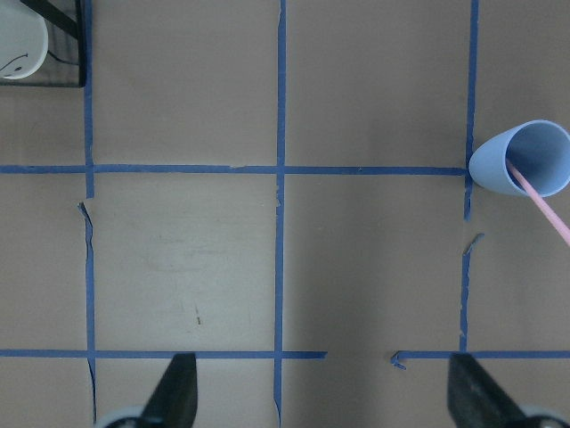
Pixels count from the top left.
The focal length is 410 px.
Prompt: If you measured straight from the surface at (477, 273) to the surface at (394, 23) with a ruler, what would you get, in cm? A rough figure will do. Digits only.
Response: 33

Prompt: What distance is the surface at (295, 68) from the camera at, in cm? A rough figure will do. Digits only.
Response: 51

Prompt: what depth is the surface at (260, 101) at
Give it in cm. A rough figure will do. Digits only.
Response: 51

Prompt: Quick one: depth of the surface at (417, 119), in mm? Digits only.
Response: 519

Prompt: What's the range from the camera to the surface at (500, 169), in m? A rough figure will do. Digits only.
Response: 0.43

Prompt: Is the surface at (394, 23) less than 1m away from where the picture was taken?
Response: Yes

